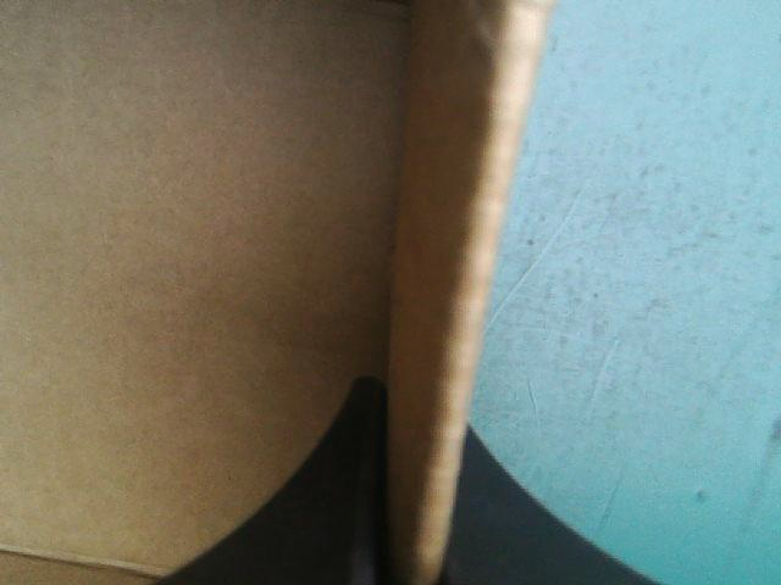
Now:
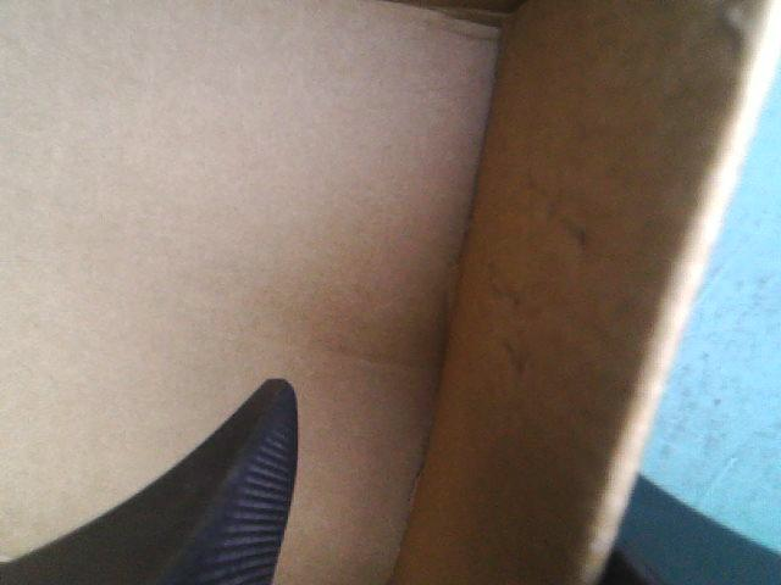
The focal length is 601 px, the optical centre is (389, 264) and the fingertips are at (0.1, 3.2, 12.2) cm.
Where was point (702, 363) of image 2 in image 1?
[579, 266]
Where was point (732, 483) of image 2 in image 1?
[620, 360]
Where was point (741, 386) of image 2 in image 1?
[612, 281]
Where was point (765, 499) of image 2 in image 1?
[647, 371]
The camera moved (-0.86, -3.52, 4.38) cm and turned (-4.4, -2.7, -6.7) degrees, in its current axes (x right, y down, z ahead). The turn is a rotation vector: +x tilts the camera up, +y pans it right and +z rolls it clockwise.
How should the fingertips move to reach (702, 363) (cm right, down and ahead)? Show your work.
In image 1: (579, 266)
Lens distortion: small
With the camera's turn undone = (579, 266) rotated by (4.4, 2.7, 6.7) degrees = (612, 244)
Shift in y = 244 − 363 = -119 px
Pixels from centre = 244 − 264 = -20 px
Depth = (focal length × move down − pixels from centre × move ahead) ÷ shift = (601 × (-3.52) − (-20) × 4.38) ÷ (-119) = (-2115.52 − (-87.6)) ÷ (-119) = -2027.92 ÷ (-119) = 17.0 cm
Right of the camera = (x − centre x) × depth ÷ focal length = (702 − 389) × 17.0 ÷ 601 = 8.9 cm
Down from the camera = (y − centre y) × depth ÷ focal length = (363 − 264) × 17.0 ÷ 601 = 2.8 cm
From the fingertips = (right, down, depth) − fingertips = (8.9, 2.8, 17.0) − (0.1, 3.2, 12.2) = (8.8, -0.4, 4.8) cm
Would the fingertips close on that exact spot? no
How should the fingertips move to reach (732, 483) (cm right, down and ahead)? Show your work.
In image 1: (620, 360)
Lens distortion: small
With the camera's turn undone = (620, 360) rotated by (4.4, 2.7, 6.7) degrees = (640, 343)
Shift in y = 343 − 483 = -140 px
Pixels from centre = 343 − 264 = 79 px
Depth = (focal length × move down − pixels from centre × move ahead) ÷ shift = (601 × (-3.52) − 79 × 4.38) ÷ (-140) = (-2115.52 − 346.02) ÷ (-140) = -2461.54 ÷ (-140) = 17.6 cm
Right of the camera = (x − centre x) × depth ÷ focal length = (732 − 389) × 17.6 ÷ 601 = 10.0 cm
Down from the camera = (y − centre y) × depth ÷ focal length = (483 − 264) × 17.6 ÷ 601 = 6.4 cm
From the fingertips = (right, down, depth) − fingertips = (10.0, 6.4, 17.6) − (0.1, 3.2, 12.2) = (9.9, 3.2, 5.4) cm
Would the fingertips close on that exact spot? no
